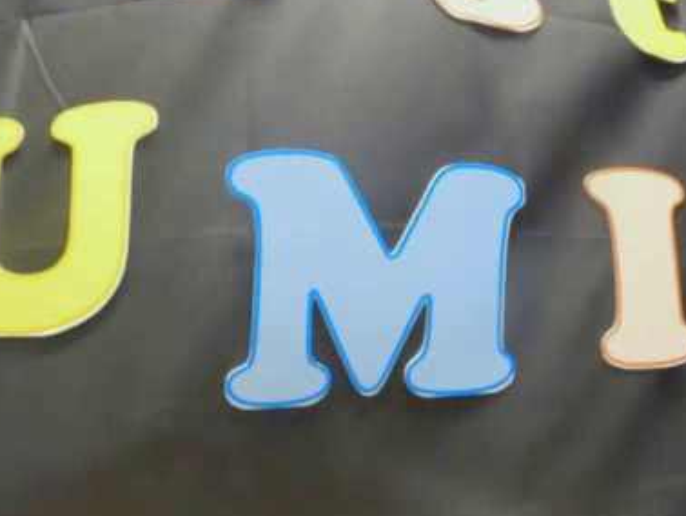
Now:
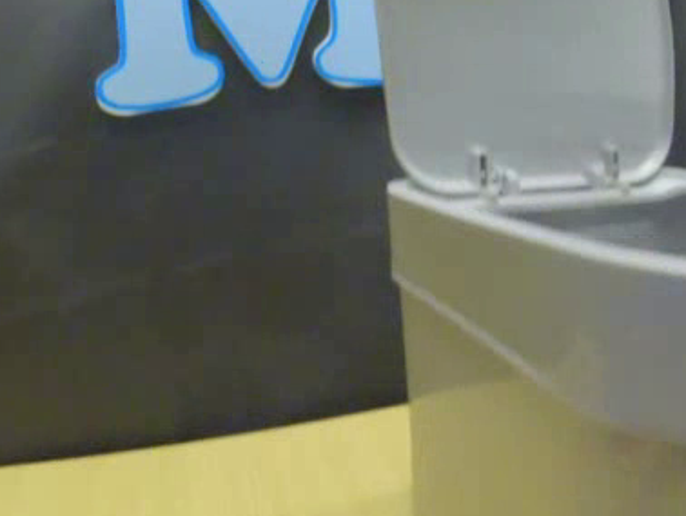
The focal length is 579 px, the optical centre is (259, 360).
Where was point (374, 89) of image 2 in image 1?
[451, 399]
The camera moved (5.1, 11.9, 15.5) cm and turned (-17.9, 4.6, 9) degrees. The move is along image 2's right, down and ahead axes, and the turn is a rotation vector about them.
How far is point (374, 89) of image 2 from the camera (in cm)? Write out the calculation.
In image 1: (451, 399)
Lens distortion: too large to triangulate
Depth by eye ≈ 52.1 cm
